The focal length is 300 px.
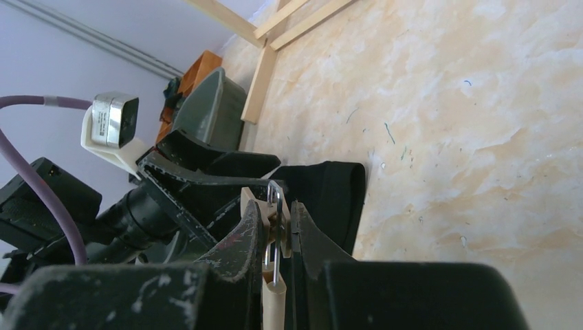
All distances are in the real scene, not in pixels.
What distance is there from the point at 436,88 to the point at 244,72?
0.441 meters

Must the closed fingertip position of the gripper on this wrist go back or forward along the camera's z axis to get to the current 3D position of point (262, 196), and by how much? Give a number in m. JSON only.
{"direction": "forward", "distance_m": 0.110}

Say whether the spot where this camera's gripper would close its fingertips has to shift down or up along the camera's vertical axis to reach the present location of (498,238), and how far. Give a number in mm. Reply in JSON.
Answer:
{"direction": "down", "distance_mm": 19}

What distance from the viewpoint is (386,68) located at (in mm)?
275

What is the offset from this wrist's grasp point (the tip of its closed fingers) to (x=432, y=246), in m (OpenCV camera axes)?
(0.094, 0.030, 0.039)

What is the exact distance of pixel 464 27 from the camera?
22.2 cm

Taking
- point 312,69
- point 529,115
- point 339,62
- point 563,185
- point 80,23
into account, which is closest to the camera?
point 563,185

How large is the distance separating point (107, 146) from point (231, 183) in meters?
0.109

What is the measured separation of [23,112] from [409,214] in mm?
916

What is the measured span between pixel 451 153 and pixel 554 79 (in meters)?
0.066

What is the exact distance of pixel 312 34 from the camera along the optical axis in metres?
0.412

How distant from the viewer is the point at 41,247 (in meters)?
0.264

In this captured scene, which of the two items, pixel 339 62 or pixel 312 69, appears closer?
pixel 339 62

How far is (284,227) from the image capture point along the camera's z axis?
5.06 inches

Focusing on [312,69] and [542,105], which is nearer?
[542,105]

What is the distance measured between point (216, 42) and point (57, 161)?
0.507m

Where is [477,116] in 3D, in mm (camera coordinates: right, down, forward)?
(121, -33, 192)

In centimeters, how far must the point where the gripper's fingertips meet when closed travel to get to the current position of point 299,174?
16.8

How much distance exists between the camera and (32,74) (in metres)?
0.737

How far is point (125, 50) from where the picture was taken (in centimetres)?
84.3

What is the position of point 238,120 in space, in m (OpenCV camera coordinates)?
(-0.088, -0.076, 0.490)

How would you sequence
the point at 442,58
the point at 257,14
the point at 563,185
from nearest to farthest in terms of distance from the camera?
the point at 563,185 < the point at 442,58 < the point at 257,14

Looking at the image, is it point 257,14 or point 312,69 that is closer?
point 312,69

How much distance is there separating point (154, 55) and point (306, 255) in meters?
0.954

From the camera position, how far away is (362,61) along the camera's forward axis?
1.002 feet

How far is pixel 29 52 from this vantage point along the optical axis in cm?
73.9

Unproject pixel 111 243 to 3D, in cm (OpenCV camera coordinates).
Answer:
(-17.0, 7.1, 27.7)
